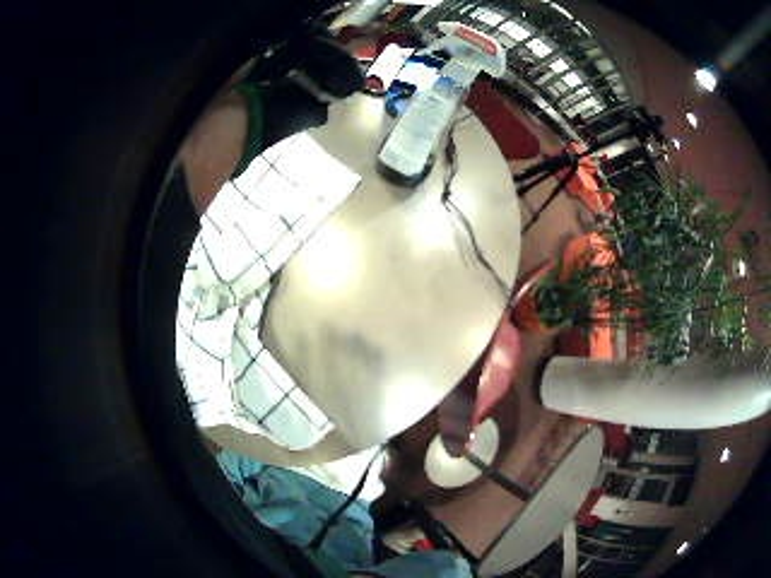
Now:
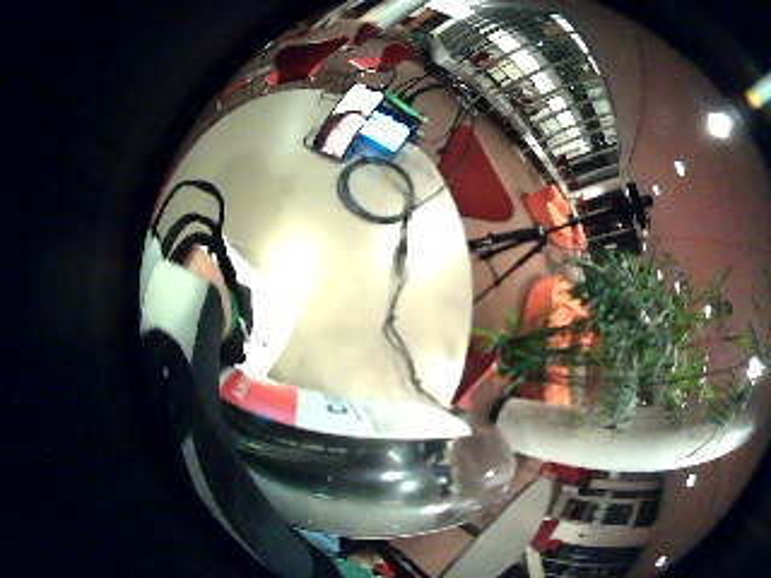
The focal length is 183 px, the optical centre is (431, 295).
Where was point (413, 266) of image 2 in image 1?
[461, 161]
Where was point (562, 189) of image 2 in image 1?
[583, 147]
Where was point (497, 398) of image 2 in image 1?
[541, 358]
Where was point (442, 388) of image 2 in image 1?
[503, 268]
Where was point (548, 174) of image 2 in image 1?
[566, 135]
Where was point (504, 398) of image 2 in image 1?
[548, 358]
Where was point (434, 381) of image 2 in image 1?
[495, 259]
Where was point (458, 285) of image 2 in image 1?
[504, 183]
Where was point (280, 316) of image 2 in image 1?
[346, 179]
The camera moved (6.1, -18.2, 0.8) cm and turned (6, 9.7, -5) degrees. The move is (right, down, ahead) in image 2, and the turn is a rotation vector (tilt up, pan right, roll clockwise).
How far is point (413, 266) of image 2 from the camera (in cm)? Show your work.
In image 1: (461, 161)
Lens distortion: too large to triangulate
Depth ≈ 34.4 cm
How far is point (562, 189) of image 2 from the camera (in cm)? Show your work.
In image 1: (583, 147)
Lens distortion: too large to triangulate
Depth ≈ 327.4 cm
